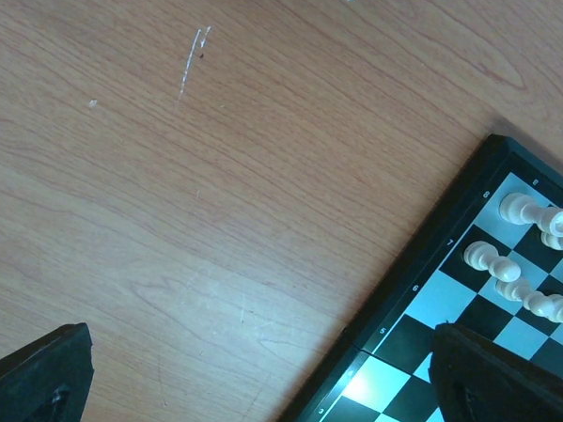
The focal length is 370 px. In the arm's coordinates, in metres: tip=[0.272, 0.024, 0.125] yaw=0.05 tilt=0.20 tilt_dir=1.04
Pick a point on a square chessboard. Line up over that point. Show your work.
Square chessboard: at (369, 390)
Going straight down, the gripper lands at: (238, 223)
Offset right in the image ≈ 0.079 m
Offset up in the image ≈ -0.106 m
Image right, in the arm's axes = (cos(yaw), sin(yaw)) = (cos(0.05), sin(0.05)) = (0.999, 0.050)
Image up, in the arm's axes = (-sin(yaw), cos(yaw)) = (-0.050, 0.999)
Move = offset right * image right + offset up * image up = 0.079 * (0.999, 0.050) + (-0.106) * (-0.050, 0.999) = (0.084, -0.102) m
New position = tip + move = (0.272, 0.024) + (0.084, -0.102) = (0.356, -0.078) m
Distance to move = sqrt(0.084^2 + (-0.102)^2) = 0.132 m
Lined up before the move (within 0.02 m)? 0.132 >= 0.02, so no
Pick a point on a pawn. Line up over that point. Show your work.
Pawn: at (480, 255)
Going straight down, the gripper lands at: (238, 223)
Offset right in the image ≈ 0.128 m
Offset up in the image ≈ -0.014 m
Image right, in the arm's axes = (cos(yaw), sin(yaw)) = (cos(0.05), sin(0.05)) = (0.999, 0.050)
Image up, in the arm's axes = (-sin(yaw), cos(yaw)) = (-0.050, 0.999)
Move = offset right * image right + offset up * image up = 0.128 * (0.999, 0.050) + (-0.014) * (-0.050, 0.999) = (0.129, -0.008) m
New position = tip + move = (0.272, 0.024) + (0.129, -0.008) = (0.401, 0.016) m
Distance to move = sqrt(0.129^2 + (-0.008)^2) = 0.129 m
Lined up before the move (within 0.02 m)? 0.129 >= 0.02, so no
